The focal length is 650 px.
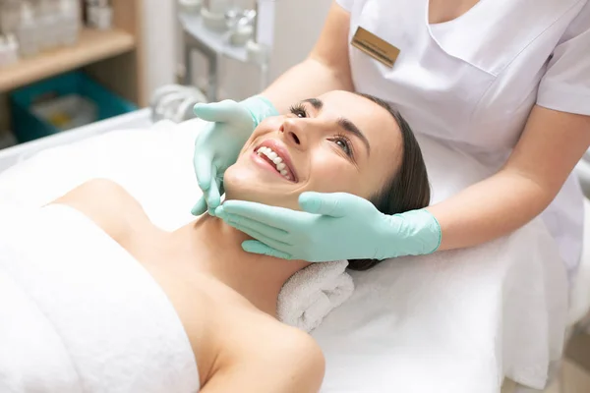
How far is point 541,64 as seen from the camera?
117 centimetres

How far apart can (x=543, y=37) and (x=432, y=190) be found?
1.14ft

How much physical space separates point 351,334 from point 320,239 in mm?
226

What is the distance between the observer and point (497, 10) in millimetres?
1193

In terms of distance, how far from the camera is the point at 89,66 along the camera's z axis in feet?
8.37

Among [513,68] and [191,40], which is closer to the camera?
[513,68]

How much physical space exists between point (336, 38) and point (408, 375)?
2.40 ft

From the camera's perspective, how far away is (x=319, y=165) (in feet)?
3.45

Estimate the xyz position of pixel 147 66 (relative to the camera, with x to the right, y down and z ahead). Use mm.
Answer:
(-549, -486, 2434)

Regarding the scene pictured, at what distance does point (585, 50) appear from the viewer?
1.12 metres

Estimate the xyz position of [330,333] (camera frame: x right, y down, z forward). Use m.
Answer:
(0.06, 0.24, 1.14)

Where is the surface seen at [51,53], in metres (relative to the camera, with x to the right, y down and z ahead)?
(-0.79, -0.46, 2.11)

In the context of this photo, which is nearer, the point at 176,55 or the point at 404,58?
the point at 404,58

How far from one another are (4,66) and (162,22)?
23.2 inches

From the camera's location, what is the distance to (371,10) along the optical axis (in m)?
1.31

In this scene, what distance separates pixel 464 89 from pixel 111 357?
30.7 inches

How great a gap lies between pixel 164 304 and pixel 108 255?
0.40 ft

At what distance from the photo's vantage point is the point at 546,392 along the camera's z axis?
189cm

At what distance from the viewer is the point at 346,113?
3.70ft

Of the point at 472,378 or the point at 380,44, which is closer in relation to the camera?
the point at 472,378

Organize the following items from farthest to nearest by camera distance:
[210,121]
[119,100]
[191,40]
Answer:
[119,100] > [191,40] > [210,121]

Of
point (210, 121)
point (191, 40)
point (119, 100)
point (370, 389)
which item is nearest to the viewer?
point (370, 389)

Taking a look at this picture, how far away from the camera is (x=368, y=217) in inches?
39.9
